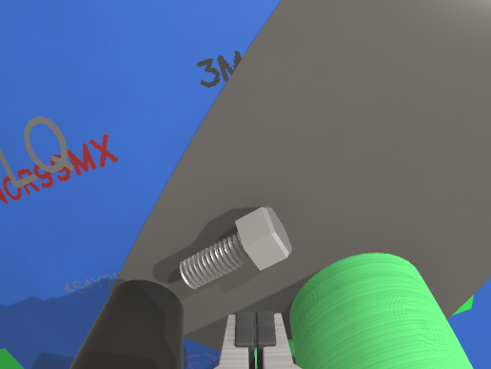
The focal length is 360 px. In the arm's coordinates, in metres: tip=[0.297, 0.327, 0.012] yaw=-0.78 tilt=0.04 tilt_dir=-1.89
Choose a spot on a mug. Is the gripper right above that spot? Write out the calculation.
Mug: at (385, 349)
Going straight down, the gripper lands at: (251, 257)
Error right in the image ≈ 0.053 m
Error up in the image ≈ -0.021 m
Image right, in the arm's axes = (cos(yaw), sin(yaw)) = (cos(-0.78), sin(-0.78)) = (0.711, -0.703)
Image up, in the arm's axes = (-sin(yaw), cos(yaw)) = (0.703, 0.711)
Move = error right × image right + error up × image up = 0.053 × (0.711, -0.703) + (-0.021) × (0.703, 0.711) = (0.023, -0.052) m
Target = tip + move = (0.297, 0.327) + (0.023, -0.052) = (0.320, 0.275) m
Length of the move = √(0.023² + (-0.052)²) = 0.057 m
Lined up (within 0.02 m)? 0.057 ≥ 0.02, so no
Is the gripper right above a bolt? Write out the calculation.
Bolt: at (230, 254)
Going straight down, the gripper lands at: (251, 257)
Error right in the image ≈ -0.010 m
Error up in the image ≈ -0.003 m
Image right, in the arm's axes = (cos(yaw), sin(yaw)) = (cos(-0.78), sin(-0.78)) = (0.711, -0.703)
Image up, in the arm's axes = (-sin(yaw), cos(yaw)) = (0.703, 0.711)
Move = error right × image right + error up × image up = -0.010 × (0.711, -0.703) + (-0.003) × (0.703, 0.711) = (-0.009, 0.005) m
Target = tip + move = (0.297, 0.327) + (-0.009, 0.005) = (0.288, 0.332) m
Length of the move = √((-0.009)² + 0.005²) = 0.010 m
Lined up (within 0.02 m)? 0.010 < 0.02, so yes
